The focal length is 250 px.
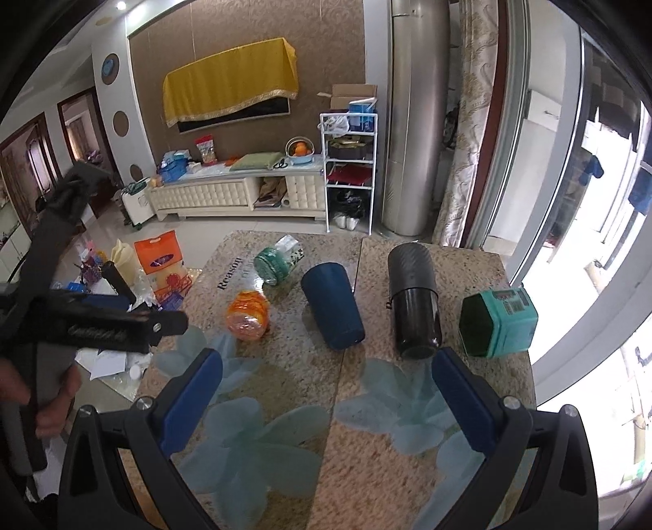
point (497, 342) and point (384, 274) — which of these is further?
point (384, 274)

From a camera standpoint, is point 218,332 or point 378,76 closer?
point 218,332

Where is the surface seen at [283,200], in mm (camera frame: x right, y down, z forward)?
(-347, -591, 1828)

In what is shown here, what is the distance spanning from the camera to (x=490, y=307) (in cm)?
27.1

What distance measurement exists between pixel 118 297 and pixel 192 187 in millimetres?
1976

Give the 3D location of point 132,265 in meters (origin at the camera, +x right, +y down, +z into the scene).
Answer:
(-0.839, -0.053, 0.828)

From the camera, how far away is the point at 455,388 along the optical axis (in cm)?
8.6

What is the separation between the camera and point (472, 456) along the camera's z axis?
22.3cm

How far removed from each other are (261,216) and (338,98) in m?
1.102

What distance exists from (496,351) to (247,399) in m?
0.340

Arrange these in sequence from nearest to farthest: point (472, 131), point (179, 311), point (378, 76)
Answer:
1. point (179, 311)
2. point (472, 131)
3. point (378, 76)

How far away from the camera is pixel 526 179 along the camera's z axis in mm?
1076

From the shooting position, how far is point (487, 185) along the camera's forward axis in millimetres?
1201

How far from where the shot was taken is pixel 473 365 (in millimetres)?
315

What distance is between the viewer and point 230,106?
1427 mm

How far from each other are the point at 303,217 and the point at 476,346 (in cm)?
172.7

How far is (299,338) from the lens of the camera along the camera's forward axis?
0.368 metres
